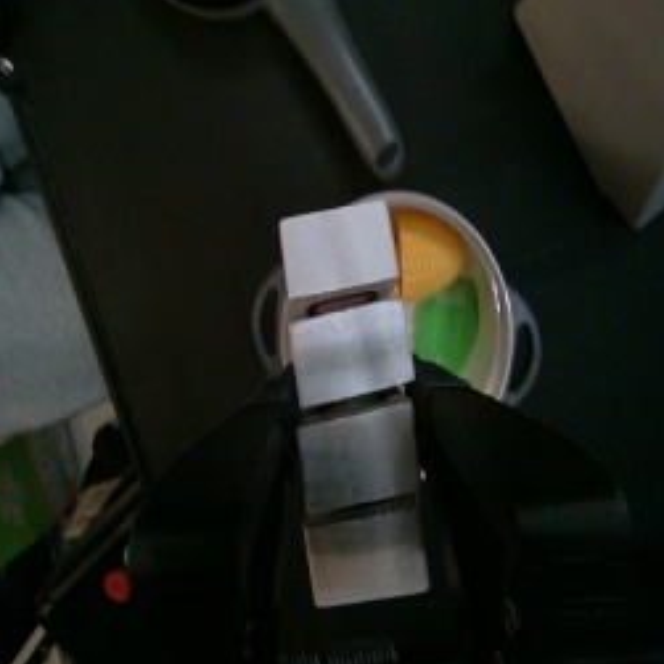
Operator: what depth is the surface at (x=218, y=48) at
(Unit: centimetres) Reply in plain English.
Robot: It's 26.2 cm away.
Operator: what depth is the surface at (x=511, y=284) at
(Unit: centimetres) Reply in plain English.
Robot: It's 26.3 cm away.
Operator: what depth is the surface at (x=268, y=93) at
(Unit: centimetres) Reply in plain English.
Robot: It's 26.3 cm away.
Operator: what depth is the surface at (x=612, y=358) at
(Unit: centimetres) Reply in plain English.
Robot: It's 26.6 cm away.
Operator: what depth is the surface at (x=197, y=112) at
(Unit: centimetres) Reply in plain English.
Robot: It's 27.0 cm away.
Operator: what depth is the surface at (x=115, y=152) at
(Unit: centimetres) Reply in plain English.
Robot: It's 28.0 cm away.
